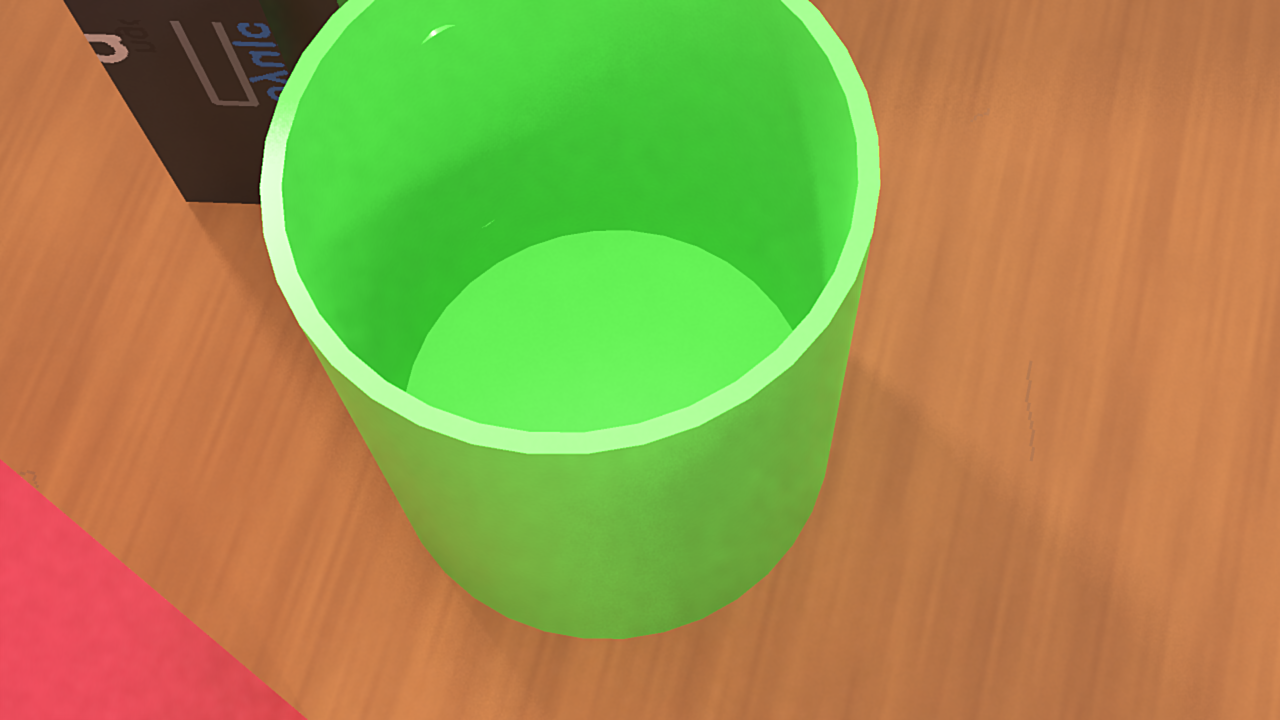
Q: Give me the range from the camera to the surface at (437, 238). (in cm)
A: 31.3 cm
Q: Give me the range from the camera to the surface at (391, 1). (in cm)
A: 24.9 cm
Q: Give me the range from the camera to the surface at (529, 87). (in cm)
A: 28.9 cm
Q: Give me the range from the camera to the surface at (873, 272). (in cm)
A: 34.0 cm
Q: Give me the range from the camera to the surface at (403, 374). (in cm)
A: 32.5 cm
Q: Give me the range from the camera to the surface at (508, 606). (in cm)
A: 30.5 cm
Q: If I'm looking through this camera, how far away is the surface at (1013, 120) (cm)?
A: 35.2 cm
